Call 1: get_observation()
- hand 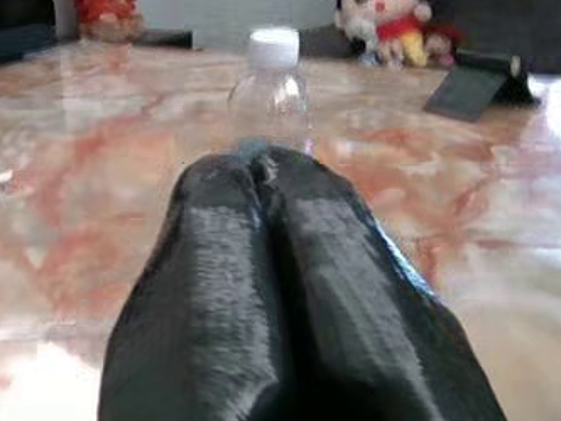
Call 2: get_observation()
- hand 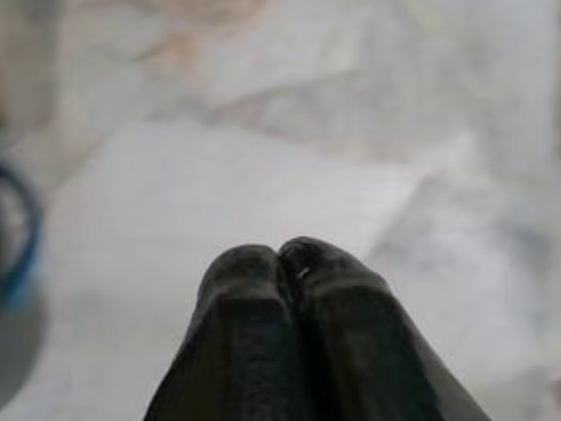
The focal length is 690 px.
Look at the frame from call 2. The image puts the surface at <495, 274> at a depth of 0.787 m.
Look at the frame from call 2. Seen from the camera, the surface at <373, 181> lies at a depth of 0.792 m.
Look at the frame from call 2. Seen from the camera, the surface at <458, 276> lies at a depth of 0.777 m.
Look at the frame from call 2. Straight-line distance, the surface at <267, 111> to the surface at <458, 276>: 0.280 m.
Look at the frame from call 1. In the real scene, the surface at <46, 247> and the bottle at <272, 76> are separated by 0.183 m, point to point.
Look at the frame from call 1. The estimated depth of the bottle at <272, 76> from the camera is 0.398 m.
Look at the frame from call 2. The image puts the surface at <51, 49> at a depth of 0.798 m.
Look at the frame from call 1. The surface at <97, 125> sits 0.705 m from the camera.
